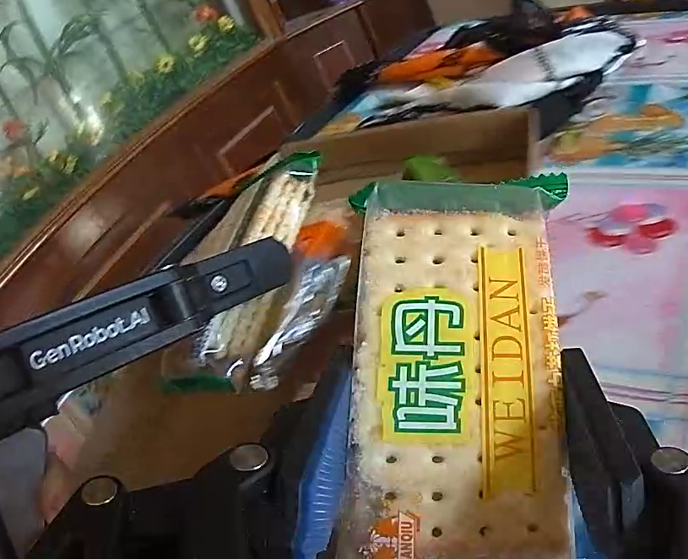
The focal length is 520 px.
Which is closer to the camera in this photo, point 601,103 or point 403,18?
point 601,103

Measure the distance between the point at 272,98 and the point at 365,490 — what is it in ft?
4.57

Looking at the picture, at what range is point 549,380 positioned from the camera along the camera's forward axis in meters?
0.10

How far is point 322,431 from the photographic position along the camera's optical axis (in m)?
0.09

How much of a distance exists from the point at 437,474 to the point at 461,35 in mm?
520

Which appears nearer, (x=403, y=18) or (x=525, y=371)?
(x=525, y=371)

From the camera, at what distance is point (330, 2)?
4.714 feet

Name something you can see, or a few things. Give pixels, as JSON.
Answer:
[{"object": "box", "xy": [429, 144]}]

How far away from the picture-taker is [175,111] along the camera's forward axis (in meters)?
1.18

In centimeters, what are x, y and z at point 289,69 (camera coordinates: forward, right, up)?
(139.1, -17.4, 58.7)

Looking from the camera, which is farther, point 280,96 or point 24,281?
point 280,96

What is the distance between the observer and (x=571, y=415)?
94mm

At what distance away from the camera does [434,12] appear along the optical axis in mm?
1644

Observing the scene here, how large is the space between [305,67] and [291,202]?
132.8 centimetres

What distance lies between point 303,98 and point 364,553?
147.6 centimetres

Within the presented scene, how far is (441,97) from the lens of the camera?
0.38 metres

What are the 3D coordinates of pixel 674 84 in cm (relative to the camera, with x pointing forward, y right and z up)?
(32.1, 25.3, 15.0)

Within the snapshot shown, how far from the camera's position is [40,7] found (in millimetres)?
925
